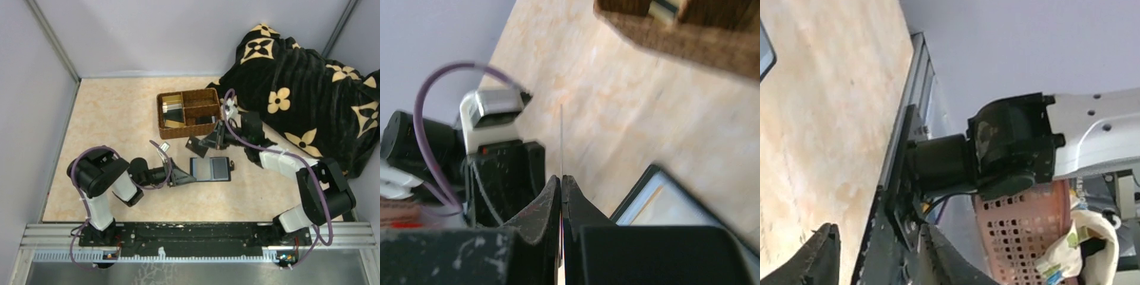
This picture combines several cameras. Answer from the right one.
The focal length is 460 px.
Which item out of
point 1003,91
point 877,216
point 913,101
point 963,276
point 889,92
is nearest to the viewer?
point 963,276

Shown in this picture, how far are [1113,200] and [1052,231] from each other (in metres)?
0.223

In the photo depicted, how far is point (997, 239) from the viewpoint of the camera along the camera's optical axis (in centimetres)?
92.5

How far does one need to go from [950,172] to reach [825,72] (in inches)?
7.06

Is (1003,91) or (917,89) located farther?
(1003,91)

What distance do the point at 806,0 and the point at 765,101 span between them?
0.378 feet

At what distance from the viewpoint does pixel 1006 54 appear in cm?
76.9

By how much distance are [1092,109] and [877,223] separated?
0.725 ft

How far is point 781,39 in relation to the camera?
0.901 feet

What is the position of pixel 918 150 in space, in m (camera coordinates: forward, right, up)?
(0.475, -0.034, -0.008)

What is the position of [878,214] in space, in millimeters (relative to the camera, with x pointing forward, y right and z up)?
(384, -62, -62)

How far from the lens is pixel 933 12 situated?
2.412ft

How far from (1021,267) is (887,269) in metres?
0.619

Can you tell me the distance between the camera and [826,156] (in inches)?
12.11

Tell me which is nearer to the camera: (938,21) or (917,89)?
(917,89)

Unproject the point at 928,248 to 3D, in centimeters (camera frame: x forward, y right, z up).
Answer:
(11.9, -0.6, -2.8)

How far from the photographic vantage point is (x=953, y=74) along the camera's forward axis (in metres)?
0.792

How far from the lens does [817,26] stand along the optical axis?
0.335 metres

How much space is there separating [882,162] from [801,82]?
0.152 meters

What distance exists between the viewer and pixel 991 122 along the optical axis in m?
0.453

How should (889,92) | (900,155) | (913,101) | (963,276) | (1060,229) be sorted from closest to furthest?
(963,276), (900,155), (889,92), (913,101), (1060,229)

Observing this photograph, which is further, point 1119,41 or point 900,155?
point 1119,41

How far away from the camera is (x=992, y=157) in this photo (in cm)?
43.7
